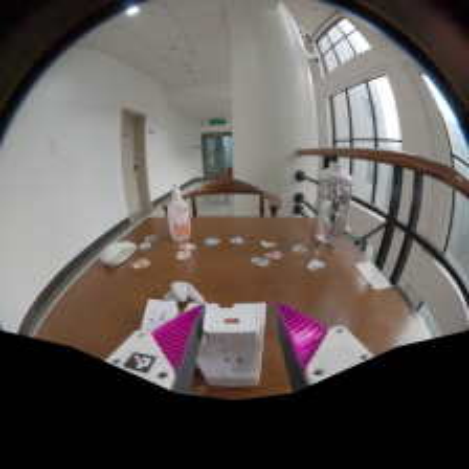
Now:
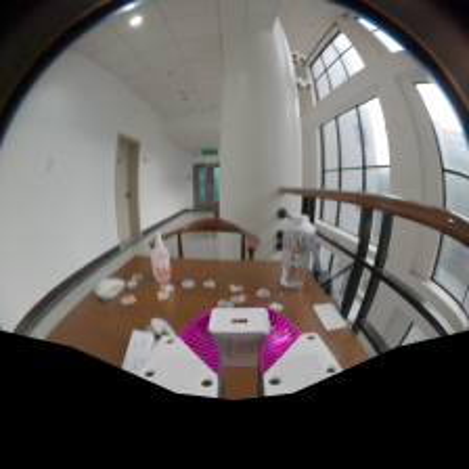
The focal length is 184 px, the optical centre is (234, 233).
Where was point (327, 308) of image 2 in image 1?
[369, 267]
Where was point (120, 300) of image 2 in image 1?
[131, 265]
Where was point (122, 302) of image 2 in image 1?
[134, 267]
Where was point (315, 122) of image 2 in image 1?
[324, 93]
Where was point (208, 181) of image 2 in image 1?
[217, 150]
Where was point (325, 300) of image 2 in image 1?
[364, 259]
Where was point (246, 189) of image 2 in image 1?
[261, 151]
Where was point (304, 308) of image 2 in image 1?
[347, 266]
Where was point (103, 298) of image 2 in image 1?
[111, 264]
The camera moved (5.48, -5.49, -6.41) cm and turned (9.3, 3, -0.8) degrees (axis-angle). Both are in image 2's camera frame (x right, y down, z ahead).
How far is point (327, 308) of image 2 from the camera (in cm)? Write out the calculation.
Same point in image 1: (369, 267)
Lens distortion: too large to triangulate
Depth by eye ≈ 39.4 cm
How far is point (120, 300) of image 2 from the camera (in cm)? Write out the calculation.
Same point in image 1: (131, 265)
Lens distortion: too large to triangulate
Depth by eye ≈ 40.2 cm
